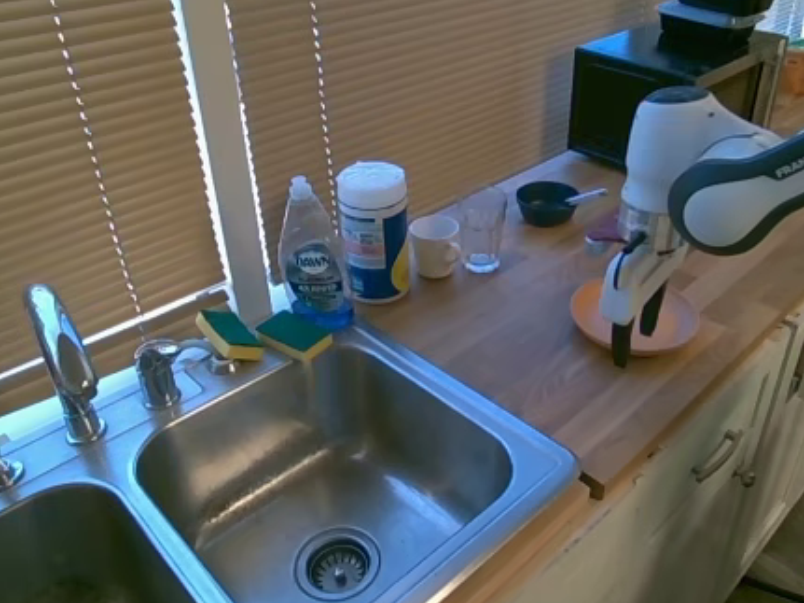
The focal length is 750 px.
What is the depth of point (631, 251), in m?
0.849
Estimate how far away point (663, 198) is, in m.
0.842
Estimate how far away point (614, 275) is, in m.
0.841
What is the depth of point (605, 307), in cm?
87.1
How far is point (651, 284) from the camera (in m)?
0.912
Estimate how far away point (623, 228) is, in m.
0.886
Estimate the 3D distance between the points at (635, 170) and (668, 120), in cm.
7.0
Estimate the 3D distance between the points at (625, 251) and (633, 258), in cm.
2.4
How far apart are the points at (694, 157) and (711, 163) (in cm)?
8.3
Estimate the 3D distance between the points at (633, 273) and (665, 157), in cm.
13.3
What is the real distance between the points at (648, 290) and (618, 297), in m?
0.069
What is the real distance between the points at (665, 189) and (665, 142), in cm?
5.6
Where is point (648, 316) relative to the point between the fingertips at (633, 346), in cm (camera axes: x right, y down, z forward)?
2.4, -3.9, 1.5
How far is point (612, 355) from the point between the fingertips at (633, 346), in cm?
5.1
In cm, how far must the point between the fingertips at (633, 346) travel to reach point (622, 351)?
5.7
